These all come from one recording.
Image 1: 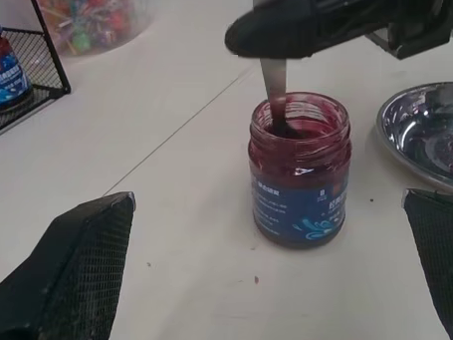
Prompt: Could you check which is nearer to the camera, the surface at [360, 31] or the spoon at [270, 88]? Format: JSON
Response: {"estimate": "surface at [360, 31]"}

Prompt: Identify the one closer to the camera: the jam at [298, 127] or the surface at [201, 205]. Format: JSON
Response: {"estimate": "jam at [298, 127]"}

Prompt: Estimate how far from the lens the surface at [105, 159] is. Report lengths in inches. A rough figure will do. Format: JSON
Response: {"estimate_in": 13}

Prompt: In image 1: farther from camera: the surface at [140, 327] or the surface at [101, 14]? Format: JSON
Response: {"estimate": "surface at [101, 14]"}

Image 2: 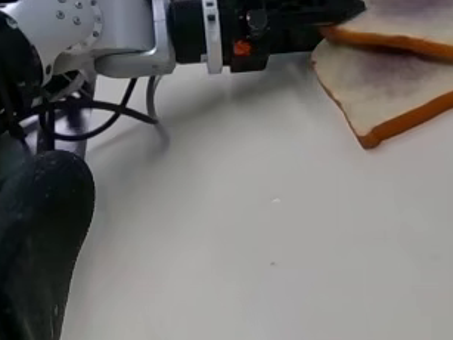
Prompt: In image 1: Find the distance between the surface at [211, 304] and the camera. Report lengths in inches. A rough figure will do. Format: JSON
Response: {"estimate_in": 8}

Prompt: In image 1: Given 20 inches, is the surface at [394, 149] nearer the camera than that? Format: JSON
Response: {"estimate": true}

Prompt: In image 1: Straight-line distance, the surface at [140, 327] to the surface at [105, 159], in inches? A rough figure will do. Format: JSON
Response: {"estimate_in": 7}

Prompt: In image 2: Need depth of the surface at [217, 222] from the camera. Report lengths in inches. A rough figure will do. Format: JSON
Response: {"estimate_in": 14}

